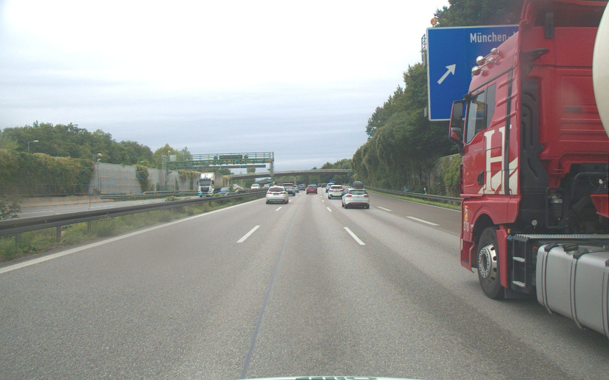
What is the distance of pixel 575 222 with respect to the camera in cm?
559

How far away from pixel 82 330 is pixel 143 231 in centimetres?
1183

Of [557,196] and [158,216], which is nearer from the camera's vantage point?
[557,196]

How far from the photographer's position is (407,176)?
7232 centimetres

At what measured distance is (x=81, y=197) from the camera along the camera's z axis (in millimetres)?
56352

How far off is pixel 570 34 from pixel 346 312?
3953mm

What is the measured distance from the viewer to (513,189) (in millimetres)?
6584

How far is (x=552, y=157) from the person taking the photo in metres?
5.60

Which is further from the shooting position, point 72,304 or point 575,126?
point 72,304

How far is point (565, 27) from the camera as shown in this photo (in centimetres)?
560

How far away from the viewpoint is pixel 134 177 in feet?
260

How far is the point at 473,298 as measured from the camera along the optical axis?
7.19m

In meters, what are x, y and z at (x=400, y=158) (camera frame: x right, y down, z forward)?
(12.75, -3.73, 71.46)

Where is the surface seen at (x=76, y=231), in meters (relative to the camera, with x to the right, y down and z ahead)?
(-7.02, 1.27, 15.44)

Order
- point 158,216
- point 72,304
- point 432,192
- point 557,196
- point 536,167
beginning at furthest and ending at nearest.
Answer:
1. point 432,192
2. point 158,216
3. point 72,304
4. point 536,167
5. point 557,196

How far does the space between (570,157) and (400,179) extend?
219 ft

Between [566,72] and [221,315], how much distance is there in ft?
15.3

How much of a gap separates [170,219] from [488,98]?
1663cm

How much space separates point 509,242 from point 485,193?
3.13ft

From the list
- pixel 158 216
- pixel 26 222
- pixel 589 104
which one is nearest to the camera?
pixel 589 104

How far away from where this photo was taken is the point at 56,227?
1281 cm

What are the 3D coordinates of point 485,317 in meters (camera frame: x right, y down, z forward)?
(2.12, 1.51, 6.19)
